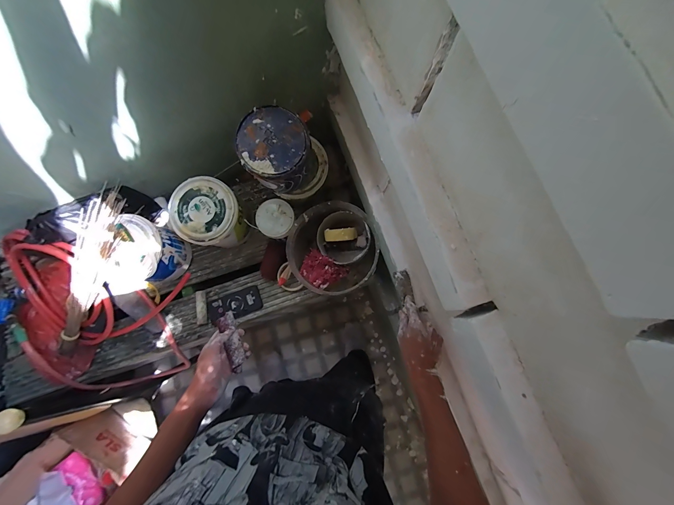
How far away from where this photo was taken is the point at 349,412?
0.468 metres

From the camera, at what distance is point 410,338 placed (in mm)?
551

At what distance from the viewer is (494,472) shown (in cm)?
58.5

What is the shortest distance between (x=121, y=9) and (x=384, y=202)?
563 mm

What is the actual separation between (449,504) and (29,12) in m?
0.871

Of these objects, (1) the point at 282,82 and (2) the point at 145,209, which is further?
(2) the point at 145,209

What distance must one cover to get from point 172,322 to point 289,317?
1.920ft

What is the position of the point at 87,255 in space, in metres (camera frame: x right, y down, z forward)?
(-0.590, 0.007, 0.684)

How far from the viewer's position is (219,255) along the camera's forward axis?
0.964m

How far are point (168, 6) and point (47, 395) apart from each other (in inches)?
43.39

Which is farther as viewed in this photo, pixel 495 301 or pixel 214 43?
pixel 214 43

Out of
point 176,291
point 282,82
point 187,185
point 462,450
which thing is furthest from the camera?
point 176,291

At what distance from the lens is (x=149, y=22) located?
0.466m

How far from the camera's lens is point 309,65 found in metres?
0.639

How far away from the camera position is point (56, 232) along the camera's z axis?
772 millimetres

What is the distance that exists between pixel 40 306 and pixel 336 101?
1104 millimetres

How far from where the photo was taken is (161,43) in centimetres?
50.6

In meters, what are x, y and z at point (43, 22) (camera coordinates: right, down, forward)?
(-0.417, -0.327, 0.411)

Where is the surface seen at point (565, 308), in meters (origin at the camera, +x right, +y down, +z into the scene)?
(0.214, 0.053, 0.271)

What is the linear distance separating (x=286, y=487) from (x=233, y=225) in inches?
24.28

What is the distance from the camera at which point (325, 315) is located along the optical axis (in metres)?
1.435

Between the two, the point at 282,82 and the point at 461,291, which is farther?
the point at 282,82

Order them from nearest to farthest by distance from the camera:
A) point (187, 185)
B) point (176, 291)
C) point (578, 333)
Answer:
point (578, 333) → point (187, 185) → point (176, 291)
